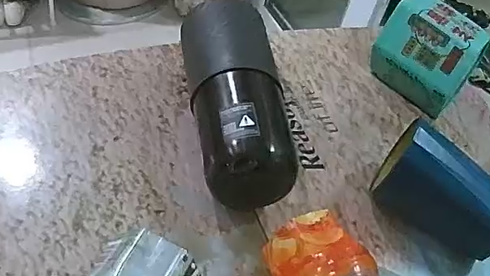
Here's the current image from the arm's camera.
> Would a 9.1 cm slot accommodate the black tumbler @ (249, 156) widthwise? Return JSON.
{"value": true}
> Looking at this photo, what's the depth of the black tumbler @ (249, 156) in centimetres? A rough figure will do. Return JSON.
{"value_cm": 33}
